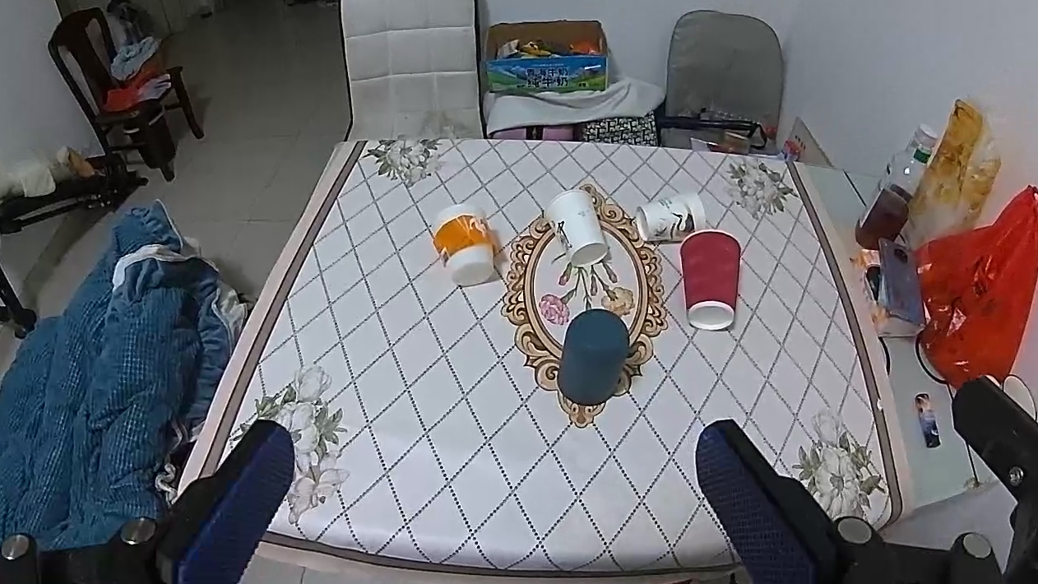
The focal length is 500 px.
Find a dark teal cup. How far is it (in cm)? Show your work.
Position in the image: (594, 353)
Opposite edges: (561, 355), (627, 362)
Apparent size = √((627 − 561)² + (362 − 355)²) = 66 px
Actual size ≈ 7.0 cm
Distance from the camera = focal length × actual size ÷ apparent size = 500 × 7.0 ÷ 66 = 53.0 cm
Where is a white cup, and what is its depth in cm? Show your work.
Position in the image: (576, 229)
Opposite edges: (562, 192), (597, 264)
Apparent size = √((597 − 562)² + (264 − 192)²) = 80 px
Actual size ≈ 11.3 cm
Distance from the camera = focal length × actual size ÷ apparent size = 500 × 11.3 ÷ 80 = 70.6 cm
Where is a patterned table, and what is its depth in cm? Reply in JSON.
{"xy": [407, 442], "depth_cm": 53.5}
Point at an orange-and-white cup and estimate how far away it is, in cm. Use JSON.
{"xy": [462, 243], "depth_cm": 65.2}
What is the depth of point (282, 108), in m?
2.527
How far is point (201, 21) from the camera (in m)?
3.916
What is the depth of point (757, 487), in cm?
8.0
